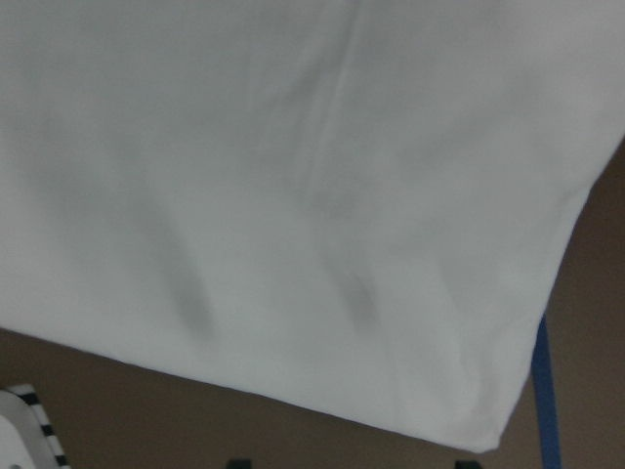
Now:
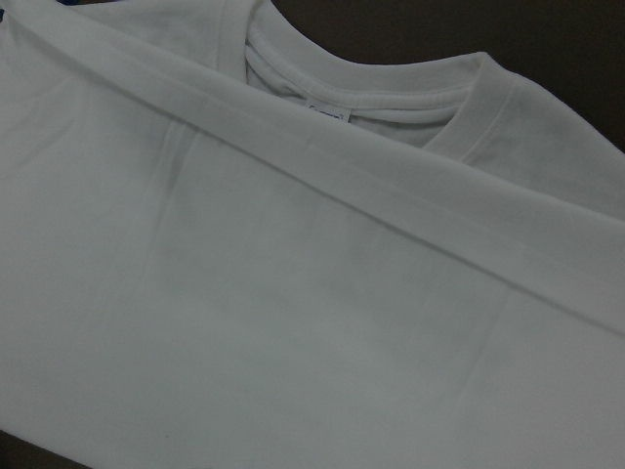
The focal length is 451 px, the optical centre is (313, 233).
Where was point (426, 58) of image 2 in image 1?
out of view
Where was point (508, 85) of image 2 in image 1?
out of view
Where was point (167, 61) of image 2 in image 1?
out of view
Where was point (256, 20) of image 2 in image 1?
out of view
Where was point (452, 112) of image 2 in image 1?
out of view
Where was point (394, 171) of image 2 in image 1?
out of view
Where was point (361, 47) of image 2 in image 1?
out of view
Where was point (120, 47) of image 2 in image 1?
out of view
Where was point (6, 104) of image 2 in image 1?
out of view
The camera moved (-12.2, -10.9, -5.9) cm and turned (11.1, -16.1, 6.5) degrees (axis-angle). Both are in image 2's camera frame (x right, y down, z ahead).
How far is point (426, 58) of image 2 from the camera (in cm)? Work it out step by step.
Match in image 1: out of view, so can't triangulate
Depth ≈ 27.3 cm
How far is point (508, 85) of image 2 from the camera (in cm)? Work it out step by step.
Match in image 1: out of view, so can't triangulate
Depth ≈ 26.1 cm
